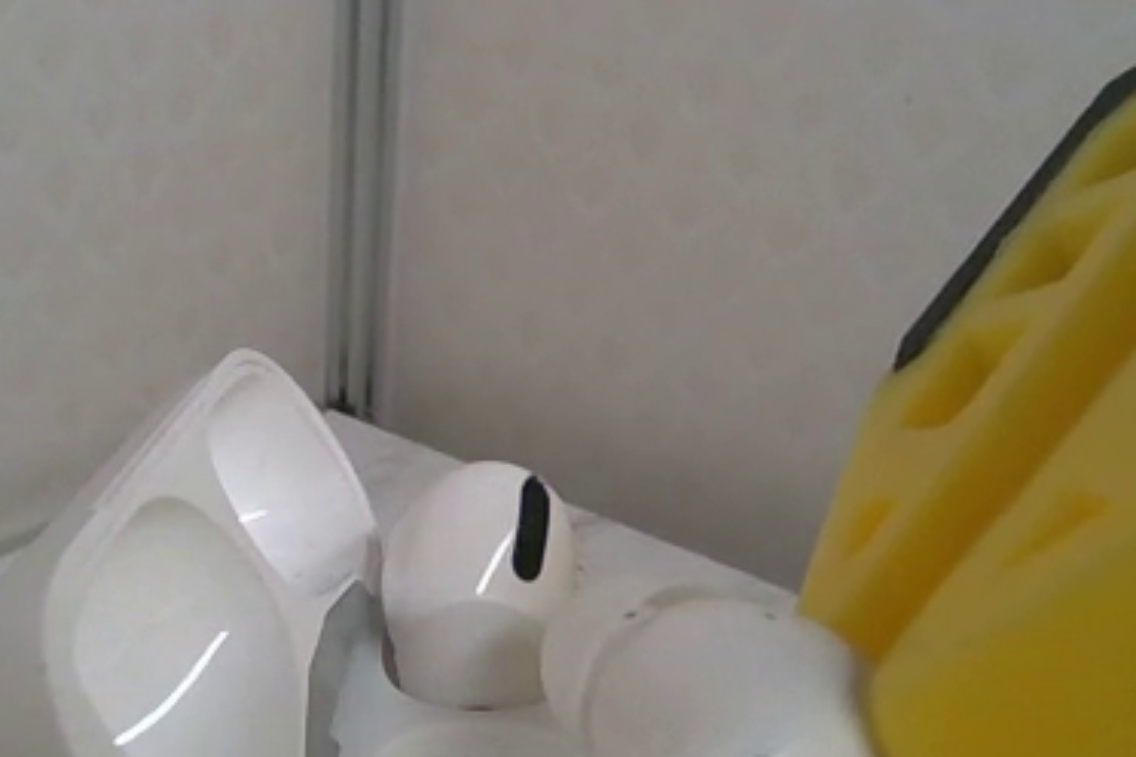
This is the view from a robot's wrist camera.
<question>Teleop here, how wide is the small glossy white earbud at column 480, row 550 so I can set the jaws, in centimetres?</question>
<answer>1.4 centimetres</answer>
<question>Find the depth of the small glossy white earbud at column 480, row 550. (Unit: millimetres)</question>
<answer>89 millimetres</answer>
